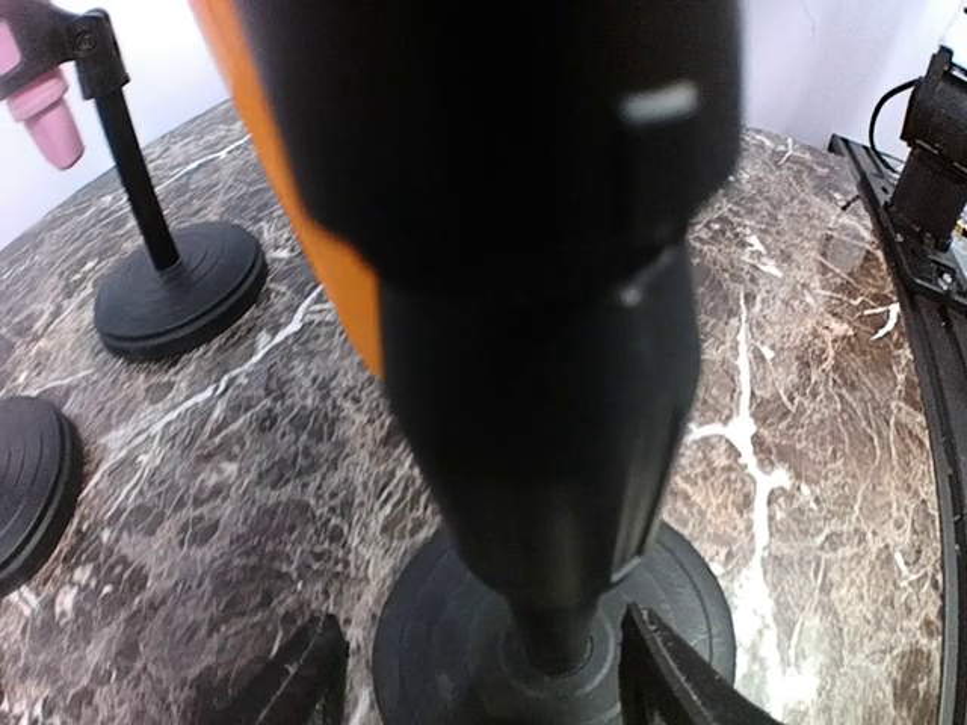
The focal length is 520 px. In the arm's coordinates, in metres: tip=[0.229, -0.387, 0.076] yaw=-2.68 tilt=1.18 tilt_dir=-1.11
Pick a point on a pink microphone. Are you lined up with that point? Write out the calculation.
Pink microphone: at (49, 132)
Going straight down, the gripper lands at: (482, 675)
Gap right in the image ≈ -0.196 m
Gap up in the image ≈ 0.170 m
Image right, in the arm's axes = (cos(yaw), sin(yaw)) = (cos(-2.68), sin(-2.68)) = (-0.895, -0.445)
Image up, in the arm's axes = (-sin(yaw), cos(yaw)) = (0.445, -0.895)
Move = gap right × image right + gap up × image up = -0.196 × (-0.895, -0.445) + 0.170 × (0.445, -0.895) = (0.251, -0.065) m
New position = tip + move = (0.229, -0.387) + (0.251, -0.065) = (0.480, -0.452) m
Distance to move = √(0.251² + (-0.065)²) = 0.259 m
Lined up (within 0.02 m)? 0.259 ≥ 0.02, so no
